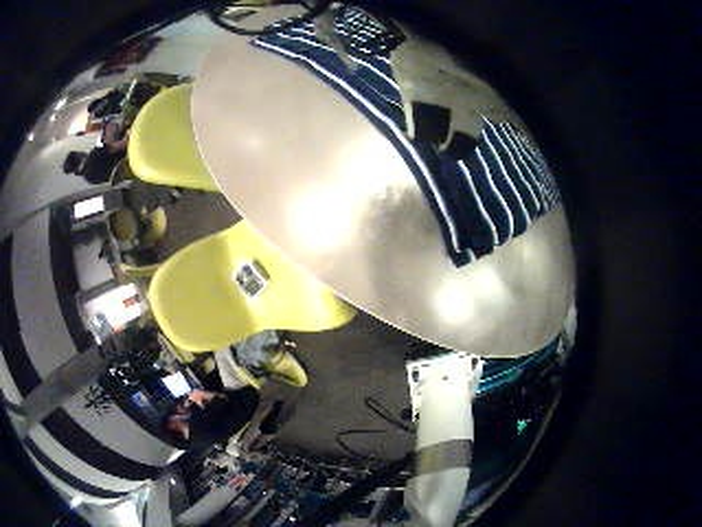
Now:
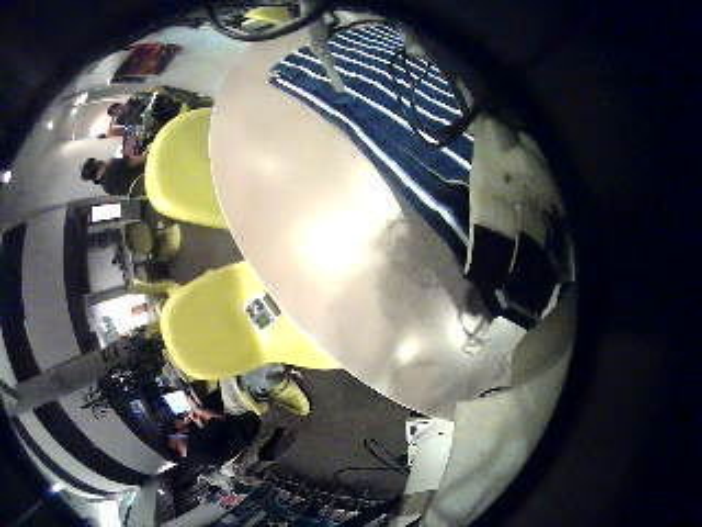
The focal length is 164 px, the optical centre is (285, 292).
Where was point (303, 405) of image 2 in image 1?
[300, 376]
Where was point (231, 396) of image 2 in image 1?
[229, 373]
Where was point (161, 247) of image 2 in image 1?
[146, 231]
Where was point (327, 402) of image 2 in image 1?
[324, 370]
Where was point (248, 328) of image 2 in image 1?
[239, 296]
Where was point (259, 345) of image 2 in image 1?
[252, 313]
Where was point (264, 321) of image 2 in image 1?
[254, 287]
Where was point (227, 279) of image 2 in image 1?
[213, 247]
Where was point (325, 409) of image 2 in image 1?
[322, 377]
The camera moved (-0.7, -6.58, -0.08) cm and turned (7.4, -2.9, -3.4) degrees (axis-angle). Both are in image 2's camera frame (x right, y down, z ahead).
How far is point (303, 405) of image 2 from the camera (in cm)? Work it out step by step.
Match in image 1: (300, 376)
Lens distortion: too large to triangulate
Depth ≈ 124.3 cm
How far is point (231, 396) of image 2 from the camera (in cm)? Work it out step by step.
Match in image 1: (229, 373)
Lens distortion: too large to triangulate
Depth ≈ 111.2 cm
